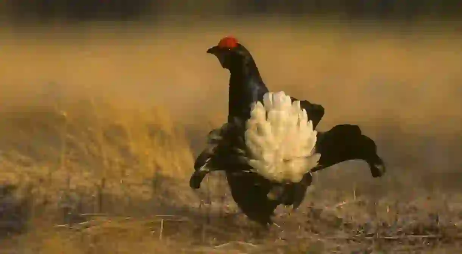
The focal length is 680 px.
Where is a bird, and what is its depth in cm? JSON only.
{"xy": [272, 141], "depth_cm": 139.1}
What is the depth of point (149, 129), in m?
1.43
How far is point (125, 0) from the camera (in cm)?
147.9
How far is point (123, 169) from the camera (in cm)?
141.1
